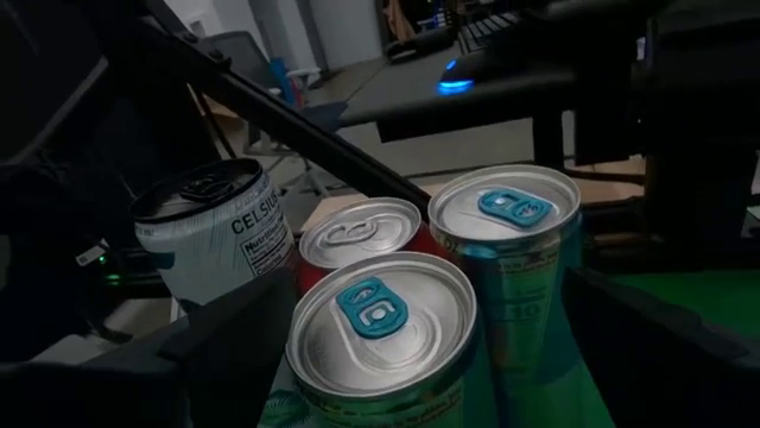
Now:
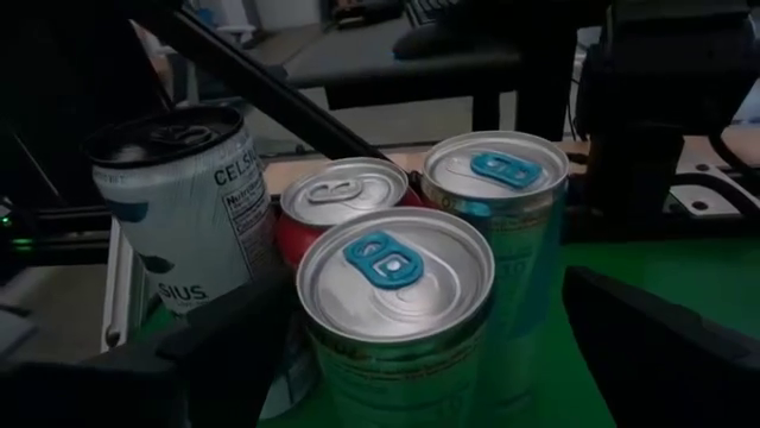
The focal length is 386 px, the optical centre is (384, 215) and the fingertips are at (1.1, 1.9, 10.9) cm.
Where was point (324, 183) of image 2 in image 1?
[342, 225]
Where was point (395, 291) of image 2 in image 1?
[378, 341]
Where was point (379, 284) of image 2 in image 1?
[363, 334]
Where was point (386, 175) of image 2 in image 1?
[403, 214]
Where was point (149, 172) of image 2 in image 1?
[175, 226]
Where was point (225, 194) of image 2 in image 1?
[242, 241]
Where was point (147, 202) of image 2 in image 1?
[174, 252]
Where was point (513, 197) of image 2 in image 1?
[517, 238]
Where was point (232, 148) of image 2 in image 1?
[249, 198]
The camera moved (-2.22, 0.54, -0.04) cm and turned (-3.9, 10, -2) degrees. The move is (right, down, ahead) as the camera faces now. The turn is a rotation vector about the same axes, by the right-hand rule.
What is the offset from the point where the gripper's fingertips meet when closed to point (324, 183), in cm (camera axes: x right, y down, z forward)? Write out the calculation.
In image 1: (342, 225)
Lens distortion: small
Without the rotation = (342, 225) rotated by (3.9, -10, 2) degrees = (272, 196)
Parallax in x = 272 − 324 = -52 px
Pixels from centre = 272 − 384 = -112 px
Depth = (focal length × move right − pixels from centre × move ahead) / parallax = (386 × (-2.22) − (-112) × (-0.04)) / (-52) = (-856.92 − 4.48) / (-52) = -861.4 / (-52) = 16.6 cm
Right of the camera = (x − centre x) × depth / focal length = (324 − 384) × 16.6 / 386 = -2.6 cm
Down from the camera = (y − centre y) × depth / focal length = (183 − 215) × 16.6 / 386 = -1.4 cm
Offset = (right, down, depth) − fingertips = (-2.6, -1.4, 16.6) − (1.1, 1.9, 10.9) = (-3.7, -3.3, 5.7) cm
Would closing now pinch that exact spot? no
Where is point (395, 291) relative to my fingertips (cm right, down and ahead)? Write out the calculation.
In image 1: (378, 341)
Lens distortion: small
Without the rotation = (378, 341) rotated by (3.9, -10, 2) degrees = (307, 313)
Parallax in x = 307 − 395 = -88 px
Pixels from centre = 307 − 384 = -77 px
Depth = (focal length × move right − pixels from centre × move ahead) / parallax = (386 × (-2.22) − (-77) × (-0.04)) / (-88) = (-856.92 − 3.08) / (-88) = -860 / (-88) = 9.8 cm
Right of the camera = (x − centre x) × depth / focal length = (395 − 384) × 9.8 / 386 = 0.3 cm
Down from the camera = (y − centre y) × depth / focal length = (291 − 215) × 9.8 / 386 = 1.9 cm
Offset = (right, down, depth) − fingertips = (0.3, 1.9, 9.8) − (1.1, 1.9, 10.9) = (-0.8, 0.0, -1.1) cm
Would closing now pinch that exact spot? yes
